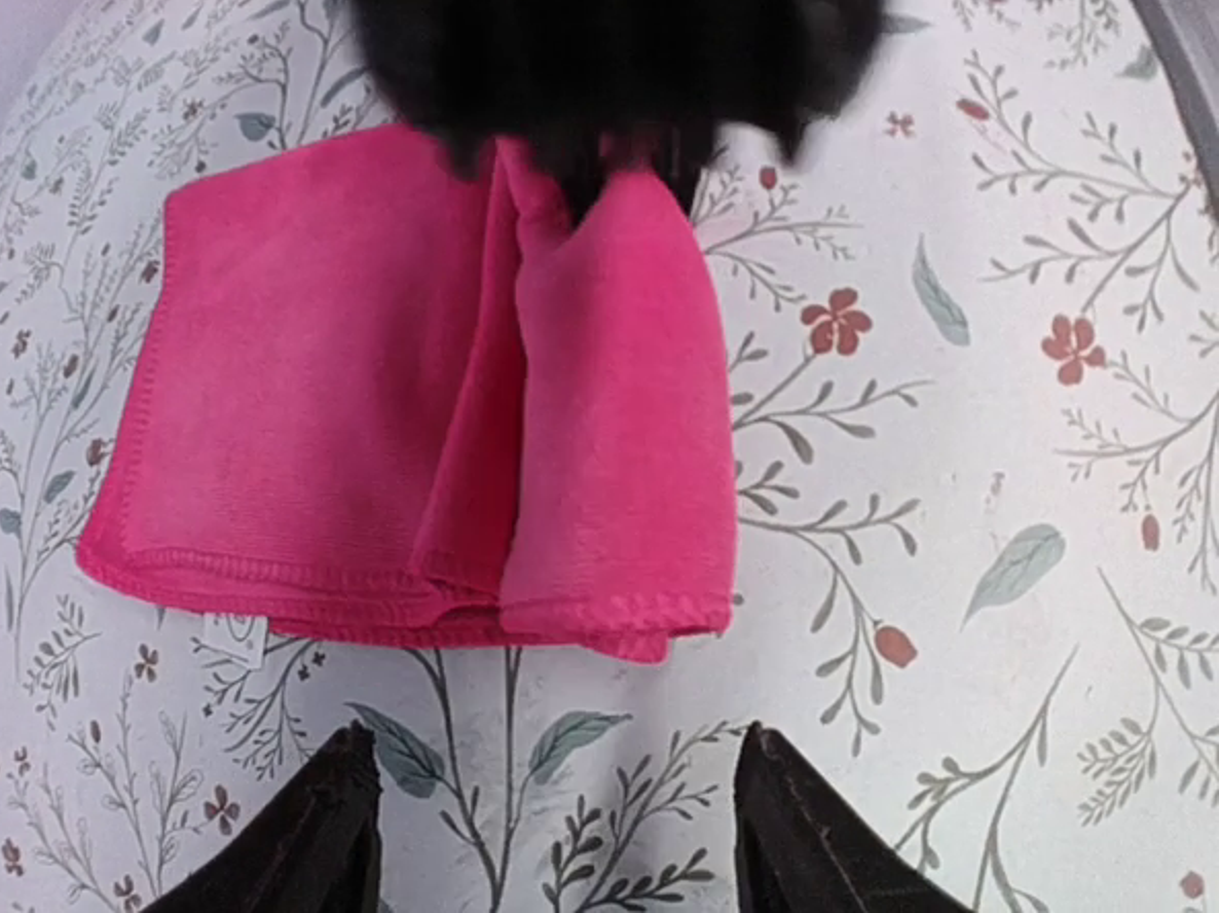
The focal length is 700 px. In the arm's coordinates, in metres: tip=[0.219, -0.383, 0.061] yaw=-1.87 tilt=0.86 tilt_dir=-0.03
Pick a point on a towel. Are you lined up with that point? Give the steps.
Towel: pixel (418, 399)
Where the gripper would land if it went straight down: (634, 732)
Gap right in the picture ≈ -0.053 m
Gap up in the picture ≈ 0.082 m
Picture right, in the arm's axes = (cos(yaw), sin(yaw)) = (cos(-1.87), sin(-1.87)) = (-0.295, -0.956)
Picture up, in the arm's axes = (-sin(yaw), cos(yaw)) = (0.956, -0.295)
Move = gap right * picture right + gap up * picture up = -0.053 * (-0.295, -0.956) + 0.082 * (0.956, -0.295) = (0.094, 0.026) m
New position = tip + move = (0.219, -0.383) + (0.094, 0.026) = (0.313, -0.357) m
Length of the move = sqrt(0.094^2 + 0.026^2) = 0.098 m
Lined up (within 0.02 m)? 0.098 >= 0.02, so no
